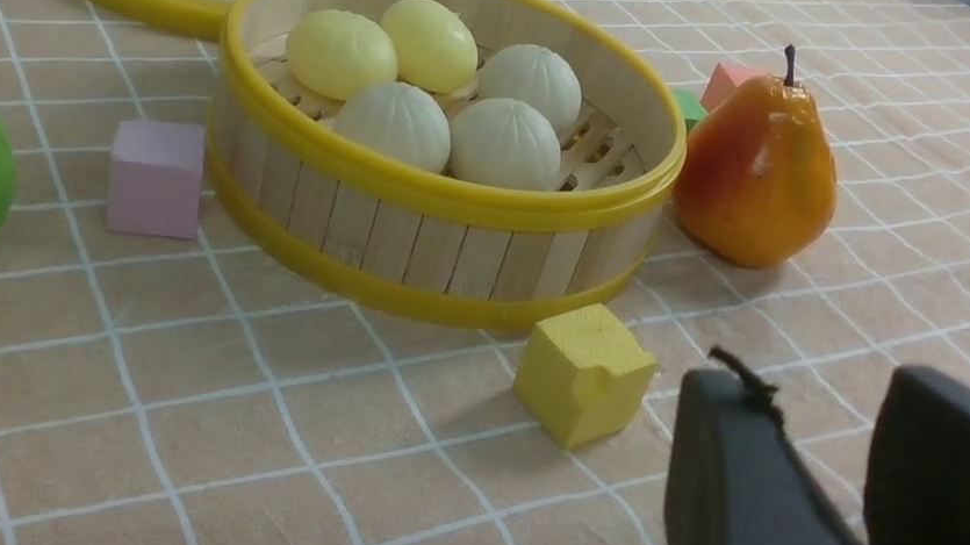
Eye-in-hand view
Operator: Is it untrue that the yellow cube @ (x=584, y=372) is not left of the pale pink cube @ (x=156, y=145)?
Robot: no
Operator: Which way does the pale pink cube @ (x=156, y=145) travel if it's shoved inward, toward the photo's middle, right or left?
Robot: right
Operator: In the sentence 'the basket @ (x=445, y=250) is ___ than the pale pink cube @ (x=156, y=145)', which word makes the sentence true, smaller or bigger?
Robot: bigger
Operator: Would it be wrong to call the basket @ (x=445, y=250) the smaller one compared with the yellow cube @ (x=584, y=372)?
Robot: yes
